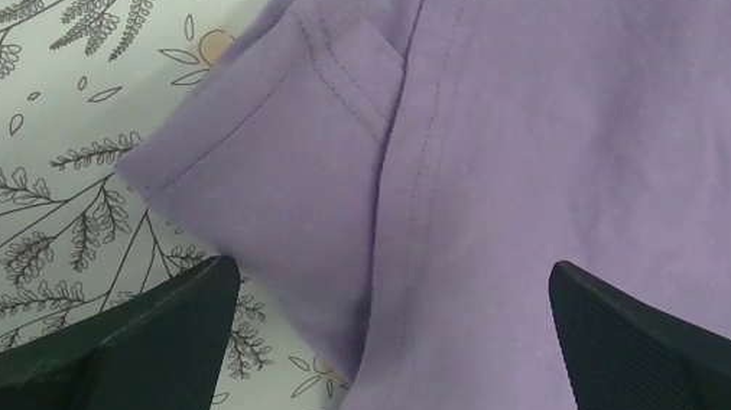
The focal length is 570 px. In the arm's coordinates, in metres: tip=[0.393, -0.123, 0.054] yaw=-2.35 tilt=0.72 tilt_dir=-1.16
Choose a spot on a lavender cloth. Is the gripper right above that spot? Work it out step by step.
Lavender cloth: pixel (590, 59)
Spot straight below the gripper: (363, 243)
Error right in the image: about 0.083 m
Error up in the image: about 0.057 m
Image right, in the arm's axes = (cos(yaw), sin(yaw)) = (cos(-2.35), sin(-2.35)) = (-0.703, -0.711)
Image up, in the arm's axes = (-sin(yaw), cos(yaw)) = (0.711, -0.703)
Move = error right * image right + error up * image up = 0.083 * (-0.703, -0.711) + 0.057 * (0.711, -0.703) = (-0.018, -0.099) m
Goal = tip + move = (0.393, -0.123) + (-0.018, -0.099) = (0.375, -0.222) m
Distance to move = sqrt((-0.018)^2 + (-0.099)^2) = 0.101 m
Lined up (within 0.02 m)? 0.101 >= 0.02, so no
